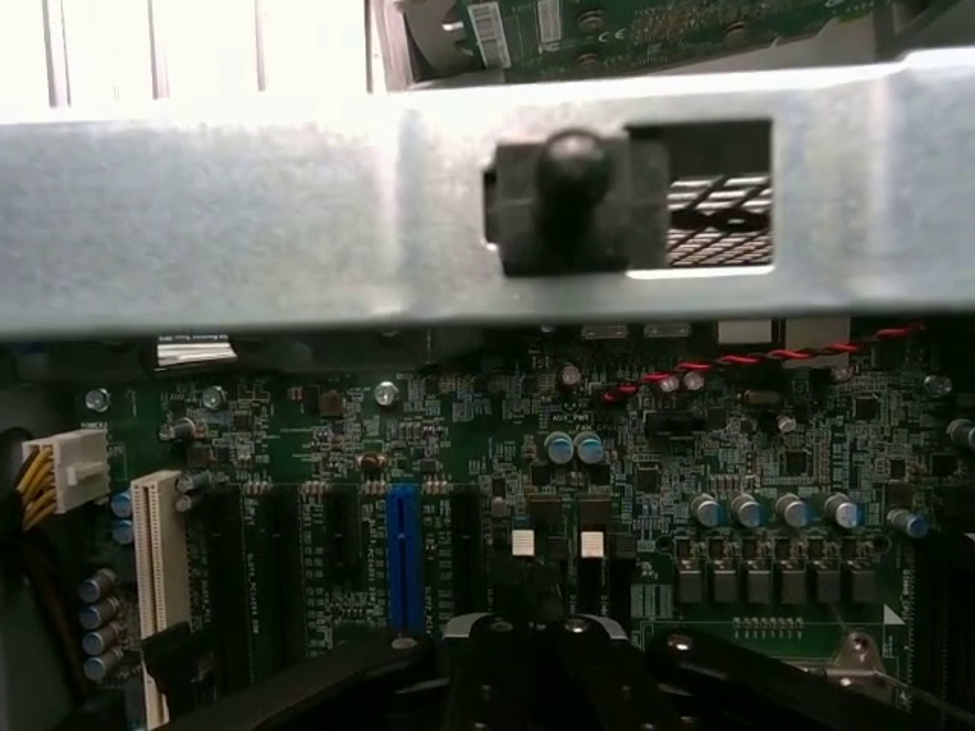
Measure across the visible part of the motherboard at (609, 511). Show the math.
True size ≈ 27.8 cm
Edges: (88, 544), (934, 491)
Size in pixels = √((934 − 88)² + (544 − 491)²) = 848 px
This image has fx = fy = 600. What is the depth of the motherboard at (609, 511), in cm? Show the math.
Distance from the camera = focal length × true size / size in pixels = 600 × 27.8 / 848 = 19.7 cm
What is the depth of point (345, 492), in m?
0.19
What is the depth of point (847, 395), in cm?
18.3
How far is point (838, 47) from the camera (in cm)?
18.9
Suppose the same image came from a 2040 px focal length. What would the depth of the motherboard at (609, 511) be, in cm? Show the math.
Distance from the camera = focal length × true size / size in pixels = 2040 × 27.8 / 848 = 66.9 cm
